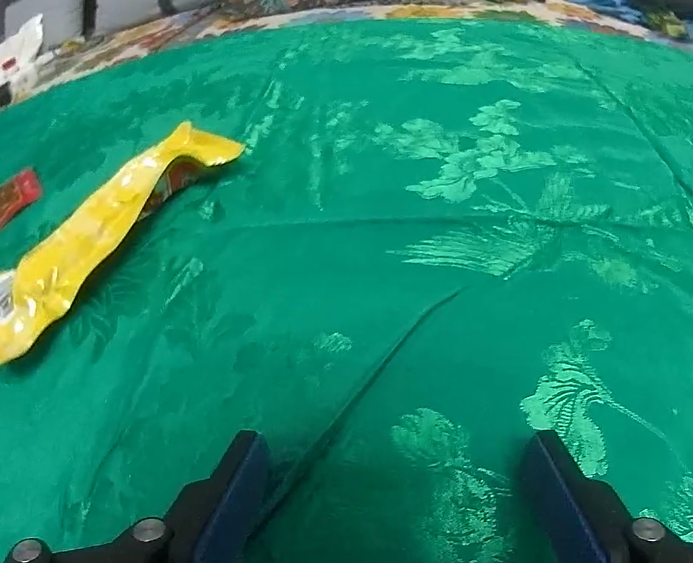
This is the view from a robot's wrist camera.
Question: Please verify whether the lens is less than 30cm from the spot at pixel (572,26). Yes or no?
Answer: no

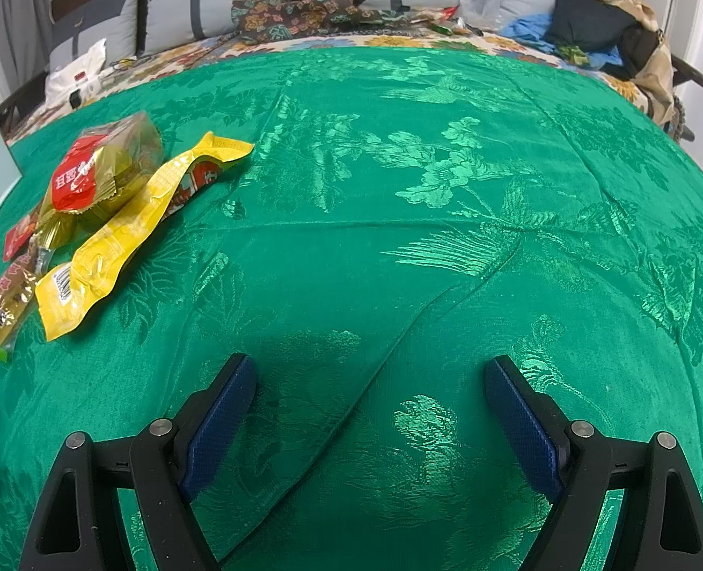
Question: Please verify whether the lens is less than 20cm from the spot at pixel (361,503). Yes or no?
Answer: yes

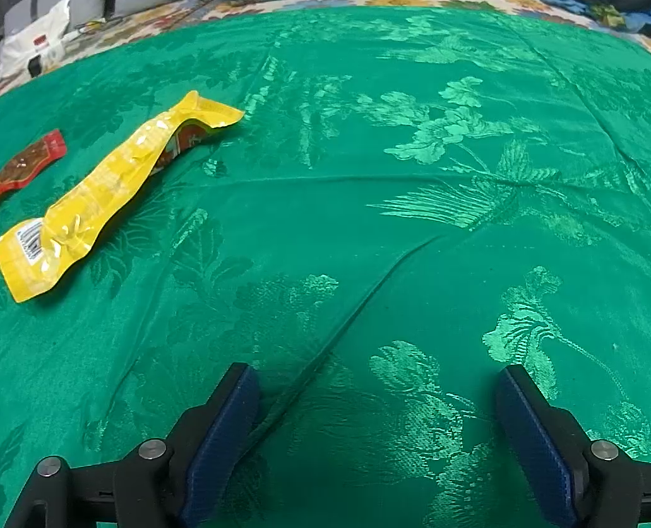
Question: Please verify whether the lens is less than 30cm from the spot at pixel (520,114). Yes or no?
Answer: yes

